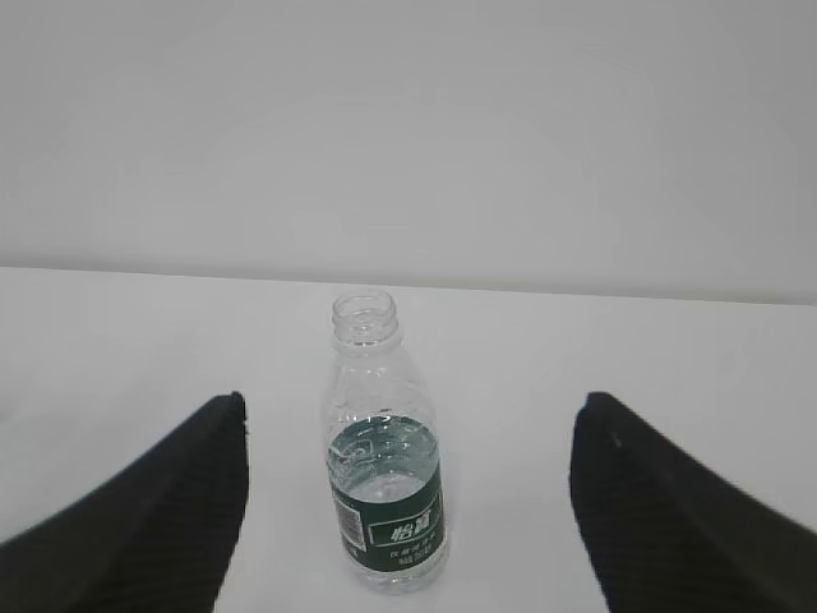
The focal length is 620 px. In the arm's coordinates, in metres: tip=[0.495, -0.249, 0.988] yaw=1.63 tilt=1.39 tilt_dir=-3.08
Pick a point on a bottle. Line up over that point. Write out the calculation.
Bottle: pixel (383, 447)
Spot straight below the gripper: below the picture
Gap right in the picture ≈ -0.008 m
Gap up in the picture ≈ 0.117 m
Picture right, in the arm's axes = (cos(yaw), sin(yaw)) = (cos(1.63), sin(1.63)) = (-0.059, 0.998)
Picture up, in the arm's axes = (-sin(yaw), cos(yaw)) = (-0.998, -0.059)
Move = gap right × picture right + gap up × picture up = -0.008 × (-0.059, 0.998) + 0.117 × (-0.998, -0.059) = (-0.116, -0.015) m
Target = tip + move = (0.495, -0.249) + (-0.116, -0.015) = (0.379, -0.264) m
Distance to move = √((-0.116)² + (-0.015)²) = 0.117 m
Lined up before the move (within 0.02 m)? 0.117 ≥ 0.02, so no
